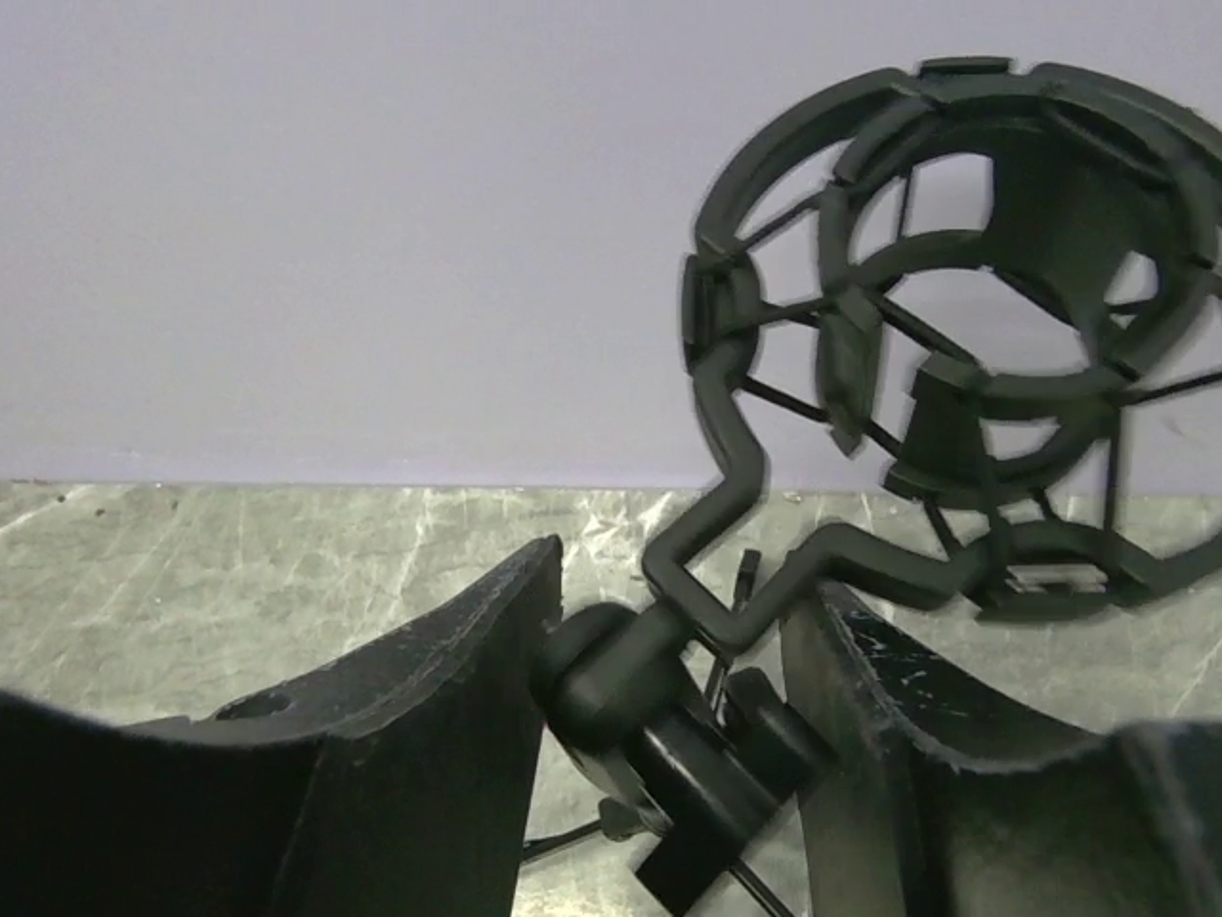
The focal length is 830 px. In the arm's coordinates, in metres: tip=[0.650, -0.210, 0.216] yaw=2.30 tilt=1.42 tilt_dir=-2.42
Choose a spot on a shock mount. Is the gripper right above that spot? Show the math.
Shock mount: at (1125, 180)
Spot straight below the gripper: (683, 762)
Offset right in the picture: about 0.064 m
Offset up in the picture: about 0.033 m
Picture right, in the arm's axes = (cos(yaw), sin(yaw)) = (cos(2.30), sin(2.30)) = (-0.666, 0.746)
Picture up, in the arm's axes = (-sin(yaw), cos(yaw)) = (-0.746, -0.666)
Move = offset right * picture right + offset up * picture up = 0.064 * (-0.666, 0.746) + 0.033 * (-0.746, -0.666) = (-0.067, 0.026) m
Goal = tip + move = (0.650, -0.210) + (-0.067, 0.026) = (0.583, -0.184) m
Distance to move = sqrt((-0.067)^2 + 0.026^2) = 0.072 m
Lined up (within 0.02 m)? 0.072 >= 0.02, so no
